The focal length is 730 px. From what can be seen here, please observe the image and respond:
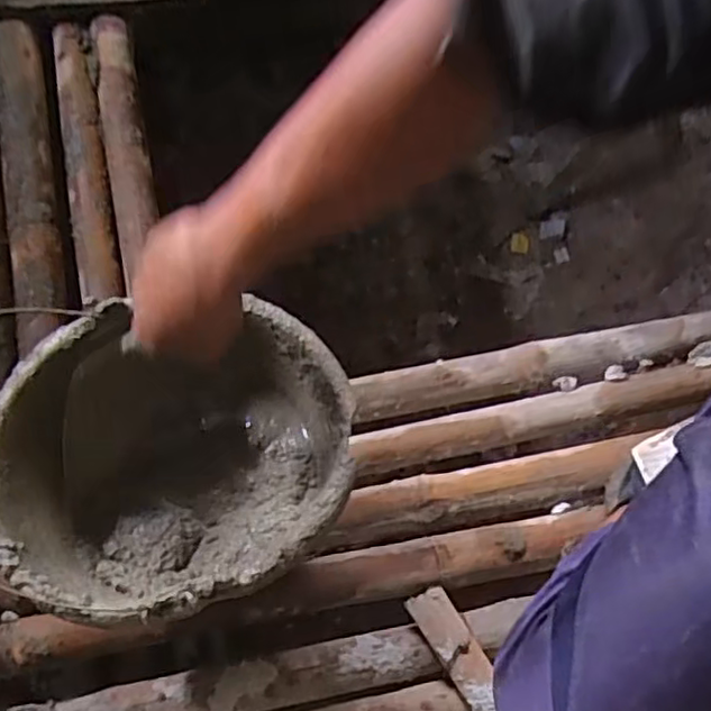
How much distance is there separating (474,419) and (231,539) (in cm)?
28.9

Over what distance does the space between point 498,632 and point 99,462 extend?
1.340ft

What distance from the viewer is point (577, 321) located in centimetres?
253.3

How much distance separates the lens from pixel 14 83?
0.957 metres

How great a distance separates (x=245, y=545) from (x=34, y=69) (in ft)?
2.311

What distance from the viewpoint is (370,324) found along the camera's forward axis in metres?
2.503

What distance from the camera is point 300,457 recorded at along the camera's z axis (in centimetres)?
62.2

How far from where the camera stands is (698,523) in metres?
0.442

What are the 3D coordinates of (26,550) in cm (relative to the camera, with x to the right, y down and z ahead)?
(-25.3, 15.1, 52.4)

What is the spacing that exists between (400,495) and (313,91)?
436 millimetres

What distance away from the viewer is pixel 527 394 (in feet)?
2.534

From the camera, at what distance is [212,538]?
2.001 ft

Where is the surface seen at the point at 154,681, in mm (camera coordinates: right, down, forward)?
(-193, 314, 641)

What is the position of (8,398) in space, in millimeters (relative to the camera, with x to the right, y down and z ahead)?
(-270, 36, 550)

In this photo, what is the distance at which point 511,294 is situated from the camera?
260.8 cm

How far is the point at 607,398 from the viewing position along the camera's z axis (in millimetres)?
765

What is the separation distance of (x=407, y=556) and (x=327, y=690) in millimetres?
151
